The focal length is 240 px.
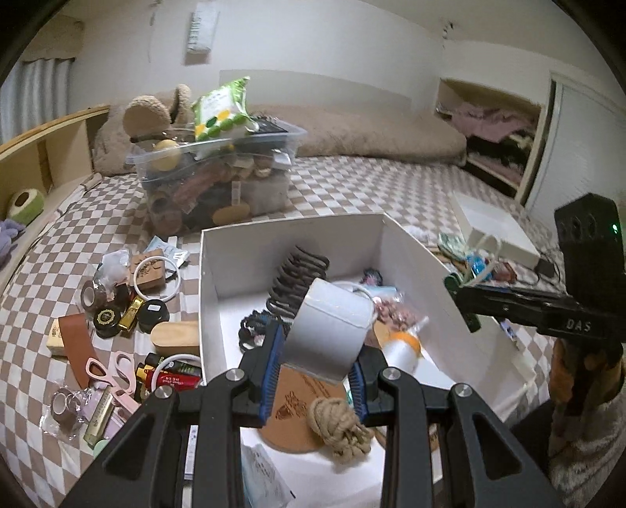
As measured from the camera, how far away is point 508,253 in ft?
1.652

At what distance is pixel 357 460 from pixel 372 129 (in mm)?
1162

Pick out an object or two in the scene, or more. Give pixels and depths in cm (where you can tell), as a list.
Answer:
- white tape roll (329, 332): 9.0 cm
- cluttered white box (290, 242): 32.3 cm
- rope knot (339, 428)
- cork coaster (301, 406): 20.7 cm

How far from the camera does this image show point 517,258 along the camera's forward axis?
1.634 ft

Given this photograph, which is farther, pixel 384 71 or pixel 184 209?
pixel 384 71

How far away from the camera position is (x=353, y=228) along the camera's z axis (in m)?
0.345

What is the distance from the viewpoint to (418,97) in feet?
3.941

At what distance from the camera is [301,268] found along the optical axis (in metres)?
0.315

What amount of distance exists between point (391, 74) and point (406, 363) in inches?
62.41

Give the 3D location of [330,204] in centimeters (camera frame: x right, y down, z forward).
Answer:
(5.2, -16.8, 61.8)

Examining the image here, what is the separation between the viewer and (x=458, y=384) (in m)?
0.066

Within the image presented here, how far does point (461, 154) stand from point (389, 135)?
572 mm

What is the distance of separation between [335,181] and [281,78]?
0.749 meters

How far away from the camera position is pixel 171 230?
0.454m

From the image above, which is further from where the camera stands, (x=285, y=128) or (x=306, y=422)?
(x=285, y=128)

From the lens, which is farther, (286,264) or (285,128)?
(285,128)

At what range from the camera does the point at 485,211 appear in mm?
721

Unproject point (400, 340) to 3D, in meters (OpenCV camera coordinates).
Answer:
(0.096, 0.078, 0.240)
